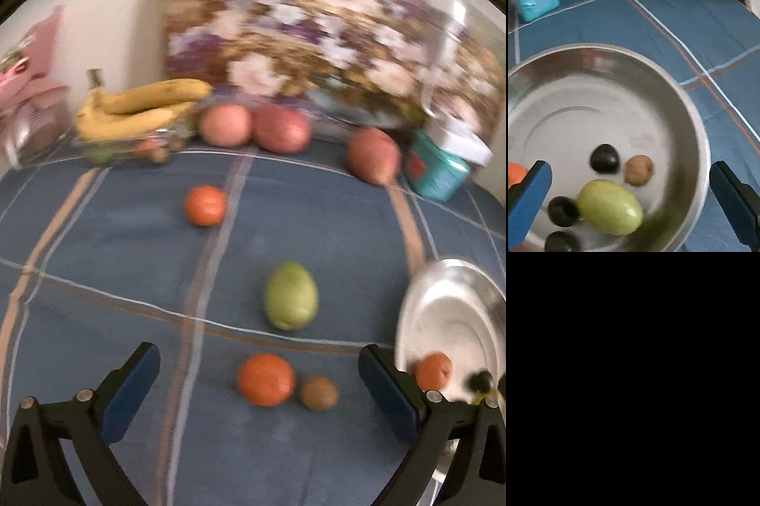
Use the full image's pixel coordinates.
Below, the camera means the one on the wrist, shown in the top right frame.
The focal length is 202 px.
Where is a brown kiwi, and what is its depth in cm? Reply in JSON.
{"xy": [639, 170], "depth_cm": 15.1}
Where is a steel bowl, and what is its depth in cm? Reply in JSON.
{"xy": [663, 91], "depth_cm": 18.0}
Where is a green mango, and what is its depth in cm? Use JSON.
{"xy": [611, 208], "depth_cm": 12.3}
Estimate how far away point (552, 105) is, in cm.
20.4
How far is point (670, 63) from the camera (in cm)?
22.4
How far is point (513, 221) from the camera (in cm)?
6.0
